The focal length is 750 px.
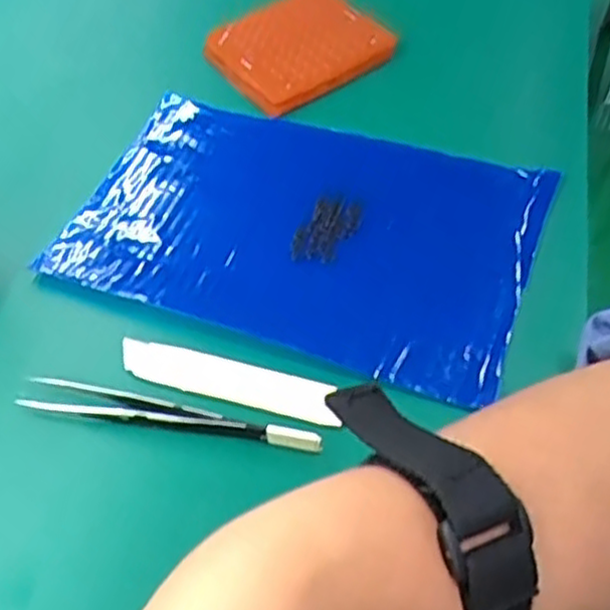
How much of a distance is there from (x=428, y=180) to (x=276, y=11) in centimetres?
16.0

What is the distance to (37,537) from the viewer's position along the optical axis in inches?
11.11

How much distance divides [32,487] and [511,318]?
0.712ft

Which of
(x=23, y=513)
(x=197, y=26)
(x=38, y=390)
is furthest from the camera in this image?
(x=197, y=26)

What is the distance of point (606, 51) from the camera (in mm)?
1618

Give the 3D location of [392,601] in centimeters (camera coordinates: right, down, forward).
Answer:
(2.1, 7.1, 18.1)

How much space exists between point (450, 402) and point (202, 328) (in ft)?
0.368

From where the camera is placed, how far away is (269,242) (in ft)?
1.208

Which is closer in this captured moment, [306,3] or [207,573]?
[207,573]

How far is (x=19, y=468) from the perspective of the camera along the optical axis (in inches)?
11.80

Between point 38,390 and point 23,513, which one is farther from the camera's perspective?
point 38,390

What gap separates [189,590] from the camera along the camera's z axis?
0.166 metres

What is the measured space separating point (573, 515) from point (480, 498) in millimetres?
31

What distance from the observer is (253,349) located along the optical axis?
329 millimetres

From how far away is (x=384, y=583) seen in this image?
0.592 ft

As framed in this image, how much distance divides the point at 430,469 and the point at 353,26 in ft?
1.092

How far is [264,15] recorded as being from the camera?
46.0 cm

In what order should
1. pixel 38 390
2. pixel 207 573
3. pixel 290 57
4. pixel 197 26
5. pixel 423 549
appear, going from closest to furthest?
pixel 207 573, pixel 423 549, pixel 38 390, pixel 290 57, pixel 197 26

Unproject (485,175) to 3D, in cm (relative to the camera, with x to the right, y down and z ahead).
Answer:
(9.2, -6.6, 38.9)

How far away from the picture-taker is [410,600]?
0.185m

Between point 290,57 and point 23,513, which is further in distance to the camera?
point 290,57

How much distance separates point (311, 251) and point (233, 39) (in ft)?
0.574

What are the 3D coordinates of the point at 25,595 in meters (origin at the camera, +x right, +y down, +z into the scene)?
(-0.101, 0.105, 0.268)
